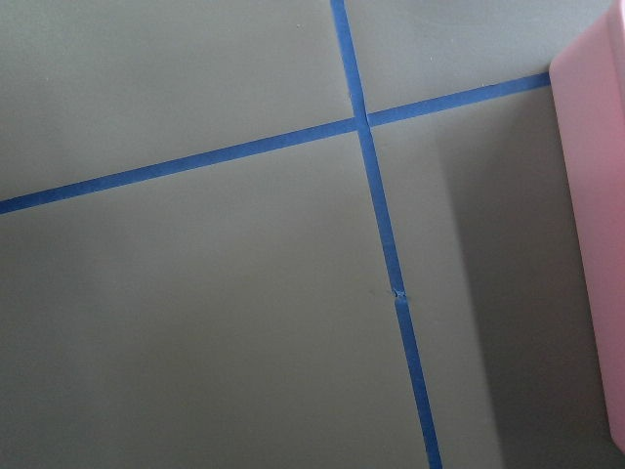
Question: Depth reading at the spot at pixel (554,162) (centimetres)? Return JSON.
Answer: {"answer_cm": 33.3}

Question: Estimate how far from the lens the spot at pixel (583,397) is. Report lengths in centimetres. Return JSON.
Answer: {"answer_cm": 34.6}

Question: What's the straight distance from the spot at pixel (106,58) over to the spot at pixel (583,397) (centimetres)? Return JSON.
Answer: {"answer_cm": 44.4}

Question: I want to know how far the spot at pixel (106,58) is from the camera. Report lengths in centimetres. Return JSON.
Answer: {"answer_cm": 34.2}

Question: Compute the depth of the spot at pixel (243,193) in camera coordinates. Report lengths in centimetres. Return JSON.
Answer: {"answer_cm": 34.5}

Question: Camera distance of the spot at pixel (122,26) (centimetres)? Return JSON.
Answer: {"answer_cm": 33.9}

Question: is the spot at pixel (484,192) closer than 70 cm to the camera
Return JSON.
Answer: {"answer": true}

